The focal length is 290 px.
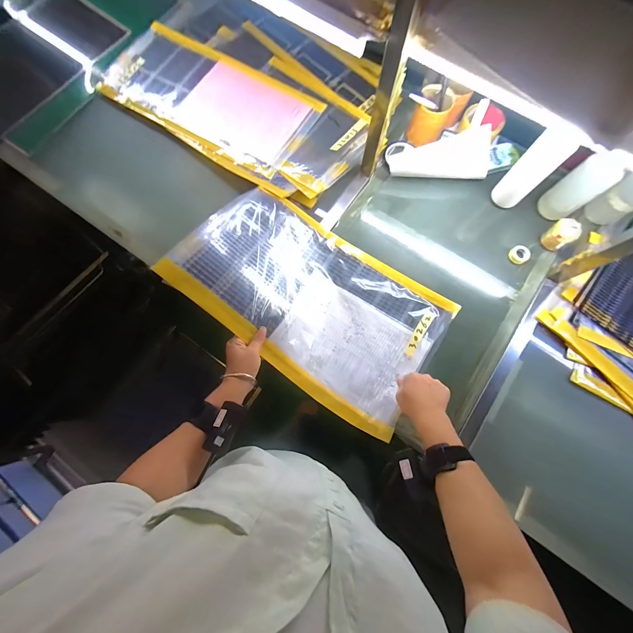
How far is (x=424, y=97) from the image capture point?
2.115ft

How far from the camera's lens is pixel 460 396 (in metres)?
0.60

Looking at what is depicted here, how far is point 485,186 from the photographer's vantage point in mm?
696

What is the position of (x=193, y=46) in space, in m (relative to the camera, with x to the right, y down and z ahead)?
(-0.340, -0.747, 0.789)

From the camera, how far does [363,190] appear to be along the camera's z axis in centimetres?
70.9

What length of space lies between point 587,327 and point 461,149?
1.553ft

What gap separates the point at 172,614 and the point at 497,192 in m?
0.86

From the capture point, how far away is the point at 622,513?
28.14 inches

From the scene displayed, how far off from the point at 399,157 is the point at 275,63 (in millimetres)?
448

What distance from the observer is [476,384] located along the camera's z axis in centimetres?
60.3

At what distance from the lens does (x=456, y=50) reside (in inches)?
17.82

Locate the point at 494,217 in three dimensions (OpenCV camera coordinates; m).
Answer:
(0.449, -0.249, 0.721)

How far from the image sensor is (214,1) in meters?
0.81

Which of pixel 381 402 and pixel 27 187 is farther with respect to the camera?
pixel 27 187

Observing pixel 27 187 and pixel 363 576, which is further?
pixel 27 187

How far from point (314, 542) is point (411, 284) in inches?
21.07

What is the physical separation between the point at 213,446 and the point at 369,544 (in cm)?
23.4

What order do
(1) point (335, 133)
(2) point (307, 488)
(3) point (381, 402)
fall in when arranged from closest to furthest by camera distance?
(2) point (307, 488) < (3) point (381, 402) < (1) point (335, 133)

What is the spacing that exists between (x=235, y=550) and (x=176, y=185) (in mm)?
984

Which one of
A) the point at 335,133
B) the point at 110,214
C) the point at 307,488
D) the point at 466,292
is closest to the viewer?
the point at 307,488

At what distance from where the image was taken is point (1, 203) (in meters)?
1.08

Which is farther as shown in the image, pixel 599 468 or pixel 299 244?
pixel 599 468

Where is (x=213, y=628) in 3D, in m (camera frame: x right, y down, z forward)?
(-0.059, 0.180, 0.165)
